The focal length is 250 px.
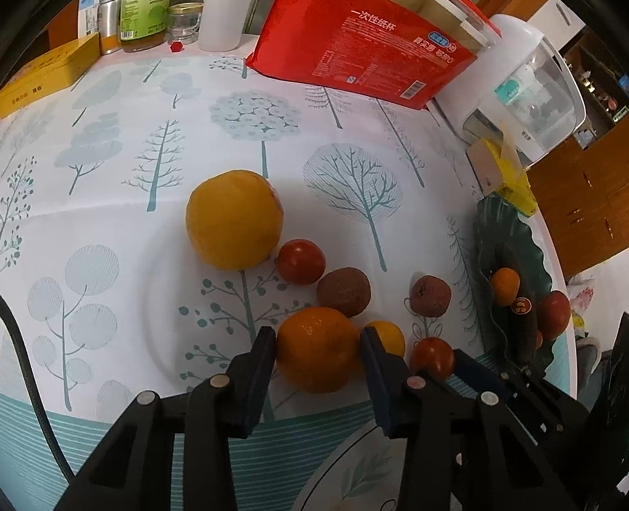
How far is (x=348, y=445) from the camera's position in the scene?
0.12 meters

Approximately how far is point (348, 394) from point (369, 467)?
0.06 meters

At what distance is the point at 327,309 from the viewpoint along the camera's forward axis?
0.406ft

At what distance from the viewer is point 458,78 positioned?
1.023 ft

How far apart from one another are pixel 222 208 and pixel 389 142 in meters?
0.23

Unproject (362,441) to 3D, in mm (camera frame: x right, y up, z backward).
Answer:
(31, -118, -128)

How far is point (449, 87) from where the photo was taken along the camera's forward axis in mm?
337

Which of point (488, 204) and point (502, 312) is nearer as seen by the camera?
point (502, 312)

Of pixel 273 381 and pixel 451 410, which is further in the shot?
pixel 273 381

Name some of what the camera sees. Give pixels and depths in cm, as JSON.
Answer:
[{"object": "small tomato", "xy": [300, 261], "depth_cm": 14.0}, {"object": "brown fruit", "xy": [343, 291], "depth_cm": 13.5}, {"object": "large yellow-orange fruit", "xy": [233, 218], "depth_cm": 11.1}, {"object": "orange", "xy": [317, 348], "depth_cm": 10.8}]

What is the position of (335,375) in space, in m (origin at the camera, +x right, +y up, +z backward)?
(0.010, -0.056, -0.109)

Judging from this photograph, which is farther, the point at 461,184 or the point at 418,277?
the point at 461,184

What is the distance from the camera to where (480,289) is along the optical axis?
0.22 m

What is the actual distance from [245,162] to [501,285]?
0.25 metres

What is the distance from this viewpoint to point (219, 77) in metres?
0.22

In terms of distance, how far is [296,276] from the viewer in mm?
142

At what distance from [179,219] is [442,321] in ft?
0.70

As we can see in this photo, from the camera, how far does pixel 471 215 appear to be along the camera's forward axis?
270 millimetres
